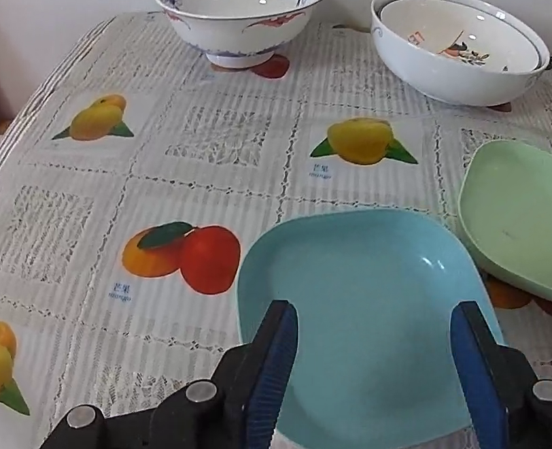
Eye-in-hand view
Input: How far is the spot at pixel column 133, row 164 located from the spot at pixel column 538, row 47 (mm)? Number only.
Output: 422
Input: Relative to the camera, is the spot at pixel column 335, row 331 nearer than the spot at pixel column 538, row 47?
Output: Yes
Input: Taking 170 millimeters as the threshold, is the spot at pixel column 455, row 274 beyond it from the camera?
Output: Yes
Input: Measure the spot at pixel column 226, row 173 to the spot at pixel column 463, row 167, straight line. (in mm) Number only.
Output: 197
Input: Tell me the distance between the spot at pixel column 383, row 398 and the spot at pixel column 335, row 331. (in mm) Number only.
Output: 49
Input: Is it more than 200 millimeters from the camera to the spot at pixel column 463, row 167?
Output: Yes
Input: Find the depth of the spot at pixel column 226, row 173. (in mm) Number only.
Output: 323
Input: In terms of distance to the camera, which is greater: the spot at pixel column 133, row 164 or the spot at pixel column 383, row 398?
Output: spot at pixel column 133, row 164
